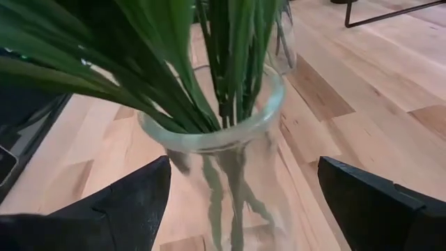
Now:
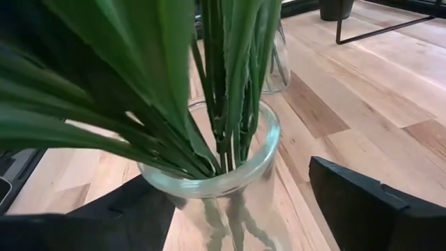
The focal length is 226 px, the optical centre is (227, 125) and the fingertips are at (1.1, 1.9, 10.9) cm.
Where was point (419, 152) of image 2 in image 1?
[425, 136]
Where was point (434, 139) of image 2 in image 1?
[441, 123]
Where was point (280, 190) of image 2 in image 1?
[281, 168]
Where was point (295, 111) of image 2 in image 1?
[299, 93]
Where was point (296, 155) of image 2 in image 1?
[299, 137]
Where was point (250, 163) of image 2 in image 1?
[251, 120]
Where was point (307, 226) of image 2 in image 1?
[307, 205]
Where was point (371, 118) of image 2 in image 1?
[377, 102]
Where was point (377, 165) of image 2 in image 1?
[382, 149]
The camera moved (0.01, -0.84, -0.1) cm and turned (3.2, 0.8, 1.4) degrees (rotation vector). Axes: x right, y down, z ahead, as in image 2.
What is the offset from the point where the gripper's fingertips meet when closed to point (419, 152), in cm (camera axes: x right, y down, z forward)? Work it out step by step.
In image 1: (425, 136)
Lens distortion: small
With the camera's turn undone = (425, 136) rotated by (-3.2, -0.8, -1.4) degrees = (421, 144)
Shift in y = 144 - 152 = -8 px, too small to triangulate
Estimated depth ≈ 21.3 cm
Right of the camera ≈ 18.3 cm
Down from the camera ≈ 2.5 cm
Offset = (right, down, depth) - fingertips = (18.3, 2.5, 21.3) - (1.1, 1.9, 10.9) = (17.2, 0.6, 10.4) cm
Would closing now pinch that exact spot? no
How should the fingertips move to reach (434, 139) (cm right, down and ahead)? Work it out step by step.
In image 1: (441, 123)
Lens distortion: small
With the camera's turn undone = (441, 123) rotated by (-3.2, -0.8, -1.4) degrees = (435, 130)
Shift in y = 130 - 139 = -9 px, too small to triangulate
Estimated depth ≈ 22.1 cm
Right of the camera ≈ 20.5 cm
Down from the camera ≈ 1.3 cm
Offset = (right, down, depth) - fingertips = (20.5, 1.3, 22.1) - (1.1, 1.9, 10.9) = (19.4, -0.6, 11.2) cm
Would closing now pinch that exact spot? no
